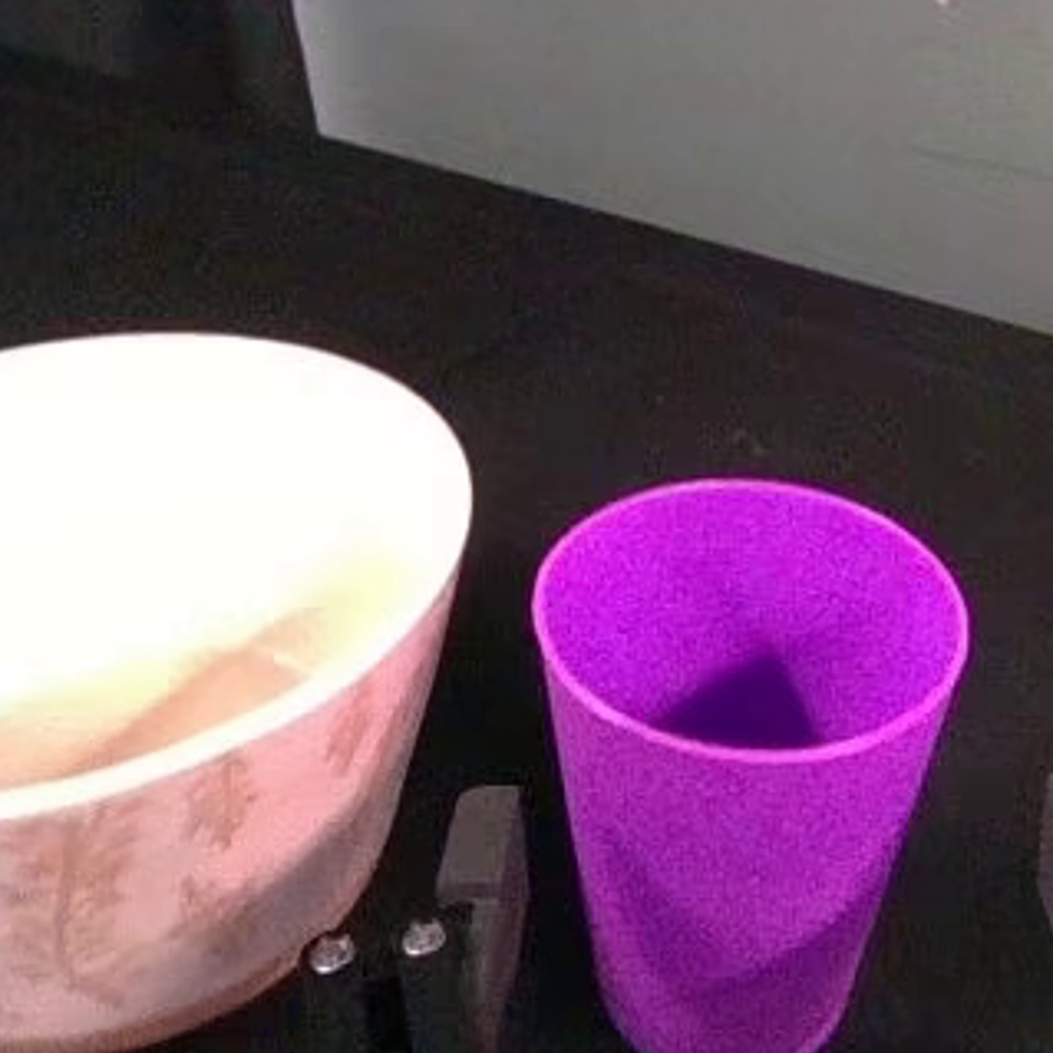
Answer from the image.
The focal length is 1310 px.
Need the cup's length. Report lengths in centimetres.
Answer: 9.5
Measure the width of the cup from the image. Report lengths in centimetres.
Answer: 5.4
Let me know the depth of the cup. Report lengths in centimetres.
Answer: 16.3
